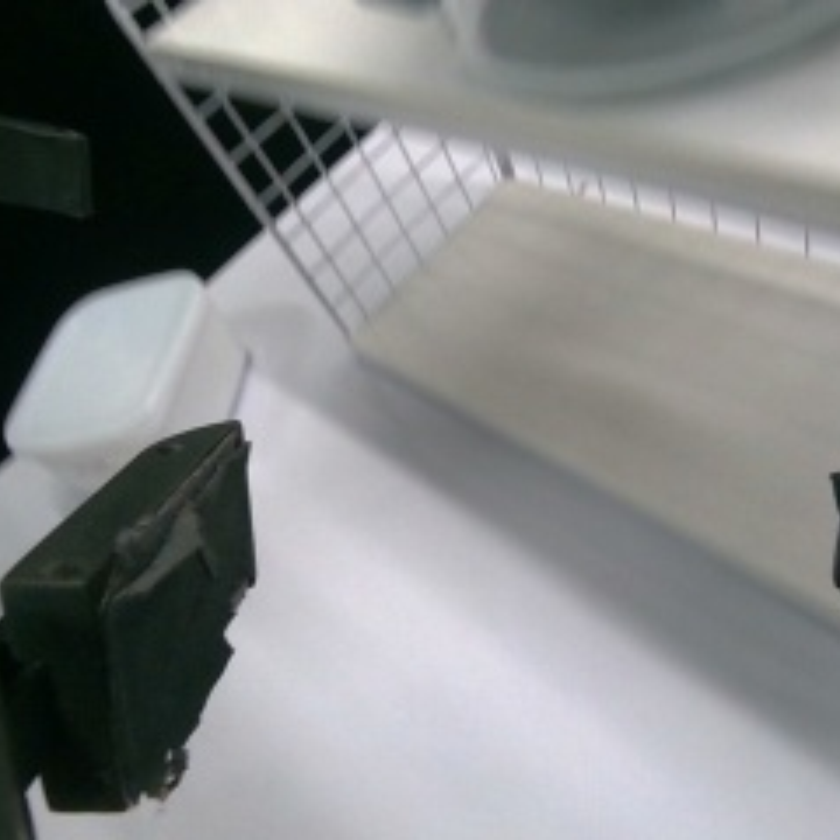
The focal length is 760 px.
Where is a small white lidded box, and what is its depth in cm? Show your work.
Location: (113, 369)
Endpoints: (7, 444), (219, 322)
Apparent size = √((219 − 7)² + (444 − 322)²) = 245 px
Real size ≈ 13.4 cm
Distance = focal length × real size / apparent size = 760 × 13.4 / 245 = 41.6 cm
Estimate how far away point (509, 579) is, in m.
0.335
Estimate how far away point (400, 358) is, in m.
0.423
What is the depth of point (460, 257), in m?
0.455
